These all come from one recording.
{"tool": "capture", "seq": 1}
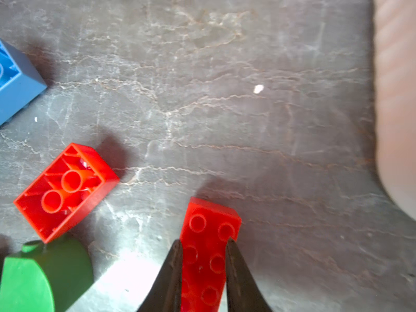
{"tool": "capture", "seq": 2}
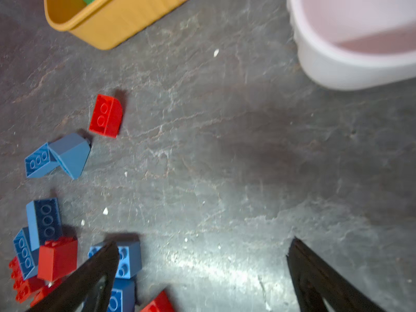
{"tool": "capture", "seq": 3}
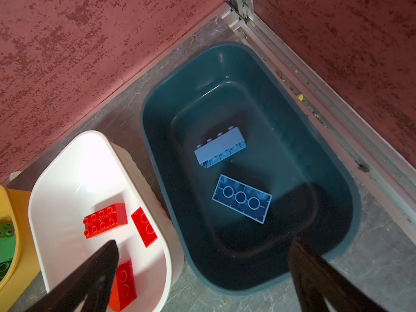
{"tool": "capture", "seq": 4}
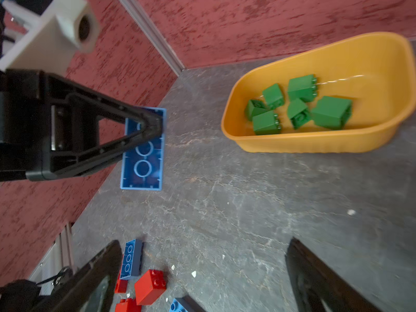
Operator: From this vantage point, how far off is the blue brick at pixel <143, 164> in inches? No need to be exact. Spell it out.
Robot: six inches
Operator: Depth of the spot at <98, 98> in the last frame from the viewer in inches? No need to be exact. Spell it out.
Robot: five inches
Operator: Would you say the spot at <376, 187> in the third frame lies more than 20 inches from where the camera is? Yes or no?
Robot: no
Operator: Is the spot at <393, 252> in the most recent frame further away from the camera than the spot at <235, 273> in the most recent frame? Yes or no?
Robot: no
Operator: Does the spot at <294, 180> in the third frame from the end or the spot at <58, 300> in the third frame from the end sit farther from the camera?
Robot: the spot at <294, 180> in the third frame from the end
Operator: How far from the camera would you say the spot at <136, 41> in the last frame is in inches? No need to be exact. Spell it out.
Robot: twenty-five inches
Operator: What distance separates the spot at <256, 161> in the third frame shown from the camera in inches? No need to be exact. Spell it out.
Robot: nine inches
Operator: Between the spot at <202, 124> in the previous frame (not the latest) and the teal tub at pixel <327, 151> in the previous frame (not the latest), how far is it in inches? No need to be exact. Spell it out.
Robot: six inches
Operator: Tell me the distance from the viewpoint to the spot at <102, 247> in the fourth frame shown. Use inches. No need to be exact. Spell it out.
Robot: eighteen inches
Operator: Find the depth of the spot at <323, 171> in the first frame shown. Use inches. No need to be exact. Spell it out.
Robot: five inches
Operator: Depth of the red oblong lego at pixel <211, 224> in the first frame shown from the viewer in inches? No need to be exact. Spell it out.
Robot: four inches
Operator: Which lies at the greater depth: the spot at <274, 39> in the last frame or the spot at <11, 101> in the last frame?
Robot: the spot at <274, 39> in the last frame
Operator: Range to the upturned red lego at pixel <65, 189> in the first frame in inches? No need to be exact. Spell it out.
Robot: four inches
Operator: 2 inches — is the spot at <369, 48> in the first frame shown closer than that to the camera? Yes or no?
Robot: no
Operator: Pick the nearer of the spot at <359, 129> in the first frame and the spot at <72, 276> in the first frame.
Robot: the spot at <72, 276> in the first frame
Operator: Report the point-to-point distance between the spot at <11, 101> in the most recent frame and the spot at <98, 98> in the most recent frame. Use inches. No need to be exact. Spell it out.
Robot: two inches
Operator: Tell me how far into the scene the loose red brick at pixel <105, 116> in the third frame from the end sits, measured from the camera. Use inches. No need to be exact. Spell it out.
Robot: nine inches
